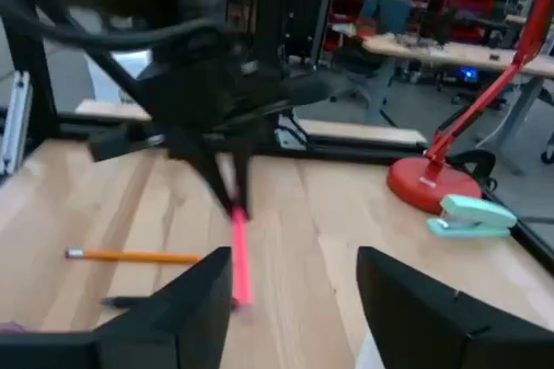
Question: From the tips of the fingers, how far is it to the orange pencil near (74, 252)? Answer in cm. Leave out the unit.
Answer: 34.7

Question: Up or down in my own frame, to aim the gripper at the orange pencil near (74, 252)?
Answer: down

